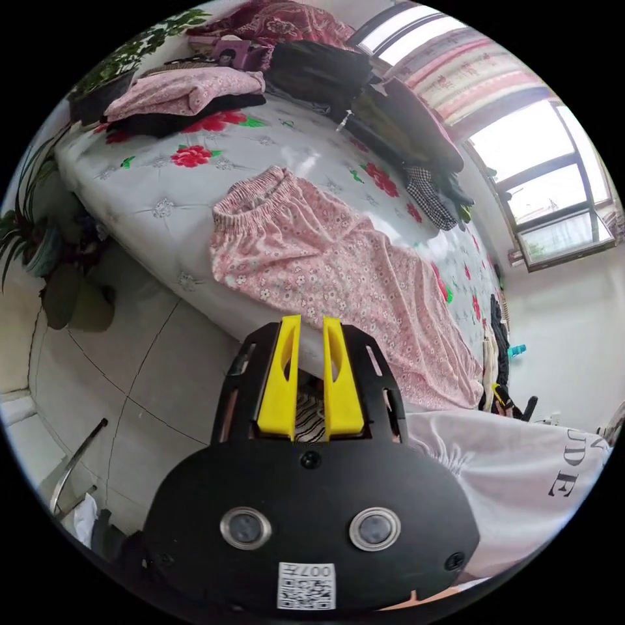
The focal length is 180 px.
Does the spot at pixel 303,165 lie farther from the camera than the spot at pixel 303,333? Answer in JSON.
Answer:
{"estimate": true}
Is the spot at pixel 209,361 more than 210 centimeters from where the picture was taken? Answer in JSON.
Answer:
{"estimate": false}
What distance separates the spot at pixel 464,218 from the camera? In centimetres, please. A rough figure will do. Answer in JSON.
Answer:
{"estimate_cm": 48}
